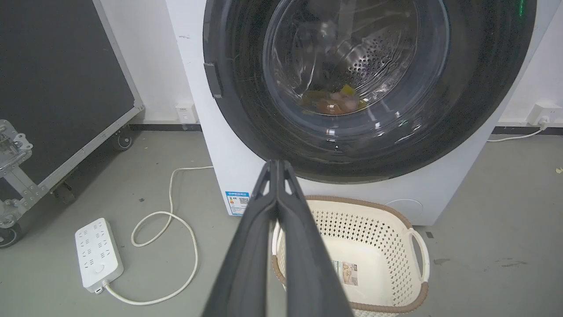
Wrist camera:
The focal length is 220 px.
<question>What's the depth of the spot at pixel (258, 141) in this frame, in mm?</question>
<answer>450 mm.</answer>
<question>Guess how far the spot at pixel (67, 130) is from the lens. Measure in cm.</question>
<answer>73.9 cm.</answer>
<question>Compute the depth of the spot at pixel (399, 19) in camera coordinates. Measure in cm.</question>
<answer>34.1 cm.</answer>
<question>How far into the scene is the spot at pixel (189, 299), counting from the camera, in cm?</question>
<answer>52.6 cm.</answer>
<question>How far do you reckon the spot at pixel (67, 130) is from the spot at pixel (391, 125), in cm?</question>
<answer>103.6 cm.</answer>
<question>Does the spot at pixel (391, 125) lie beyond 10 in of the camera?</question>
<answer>Yes.</answer>
